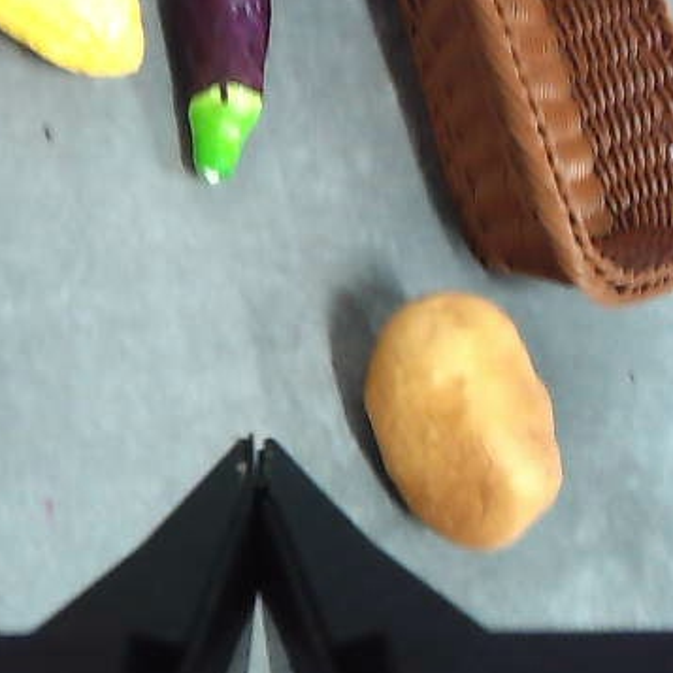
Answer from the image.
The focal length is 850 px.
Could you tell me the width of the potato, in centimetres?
approximately 6.3 centimeters

